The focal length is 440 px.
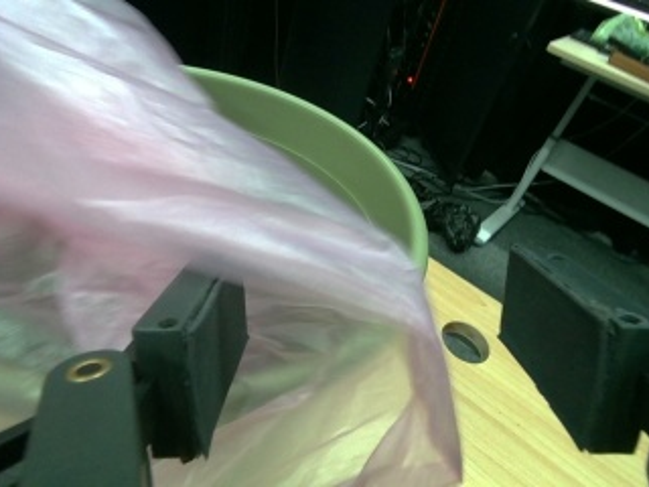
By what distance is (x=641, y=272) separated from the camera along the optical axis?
183.5cm

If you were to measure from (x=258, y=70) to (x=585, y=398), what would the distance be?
170.7 centimetres

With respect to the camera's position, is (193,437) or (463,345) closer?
(193,437)

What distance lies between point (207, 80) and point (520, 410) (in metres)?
0.358

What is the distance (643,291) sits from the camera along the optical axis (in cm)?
173.5

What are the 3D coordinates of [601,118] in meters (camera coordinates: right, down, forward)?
(1.086, -0.489, 1.685)

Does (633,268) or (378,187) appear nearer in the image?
(378,187)

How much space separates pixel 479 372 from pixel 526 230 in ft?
5.447

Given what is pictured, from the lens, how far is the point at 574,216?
197.6 cm

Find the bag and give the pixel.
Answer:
(112, 203)

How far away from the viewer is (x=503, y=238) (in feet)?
5.880

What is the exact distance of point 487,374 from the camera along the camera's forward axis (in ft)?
1.304

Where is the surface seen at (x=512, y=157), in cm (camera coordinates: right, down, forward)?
(83.7, -38.4, 193.6)

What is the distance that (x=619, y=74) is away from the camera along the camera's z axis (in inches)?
47.43

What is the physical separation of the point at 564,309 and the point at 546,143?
1886mm

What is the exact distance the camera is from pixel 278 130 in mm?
271

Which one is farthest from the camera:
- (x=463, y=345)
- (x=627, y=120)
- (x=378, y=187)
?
(x=627, y=120)

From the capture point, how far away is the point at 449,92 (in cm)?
178.7
